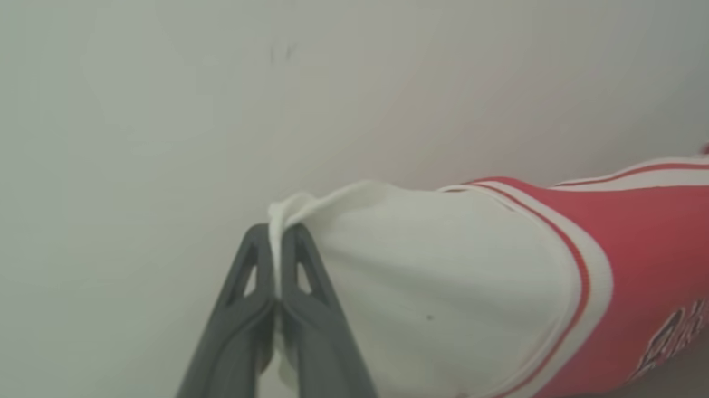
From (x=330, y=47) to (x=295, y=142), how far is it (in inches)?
2.69

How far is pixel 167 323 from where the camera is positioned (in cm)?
32.4

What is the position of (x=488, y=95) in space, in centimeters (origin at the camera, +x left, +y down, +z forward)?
(-10.0, -7.8, 34.9)

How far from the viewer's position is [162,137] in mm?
283

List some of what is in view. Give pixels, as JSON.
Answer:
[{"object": "red jersey shirt", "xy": [680, 254]}]

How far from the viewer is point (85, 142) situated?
0.27 meters

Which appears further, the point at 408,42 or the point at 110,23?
the point at 408,42

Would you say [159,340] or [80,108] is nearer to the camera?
[80,108]

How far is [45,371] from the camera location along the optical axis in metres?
0.30

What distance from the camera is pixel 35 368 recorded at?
11.85 inches

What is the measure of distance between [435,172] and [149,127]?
0.699ft

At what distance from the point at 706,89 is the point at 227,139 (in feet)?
1.36

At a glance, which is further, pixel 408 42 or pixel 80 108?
pixel 408 42

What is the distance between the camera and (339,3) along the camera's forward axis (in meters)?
0.29

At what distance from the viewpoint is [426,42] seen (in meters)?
0.32

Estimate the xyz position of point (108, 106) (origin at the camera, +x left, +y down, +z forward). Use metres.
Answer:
(0.157, -0.060, 0.266)

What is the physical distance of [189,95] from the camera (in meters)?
0.28

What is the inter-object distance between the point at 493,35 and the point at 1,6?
321mm
